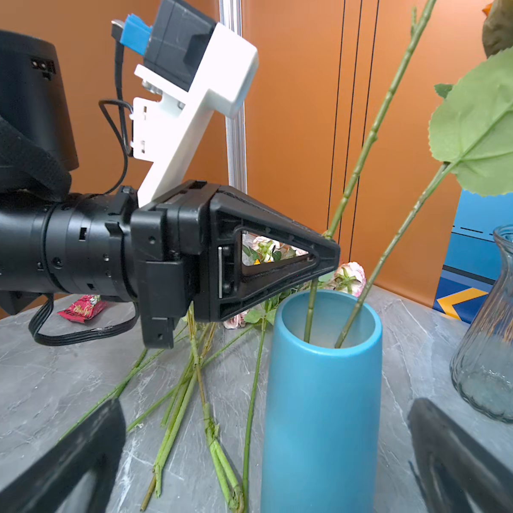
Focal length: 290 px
Distance of the blue vase seen at [322, 399] from the gripper fingertips, in cm? Digits only.
9.2
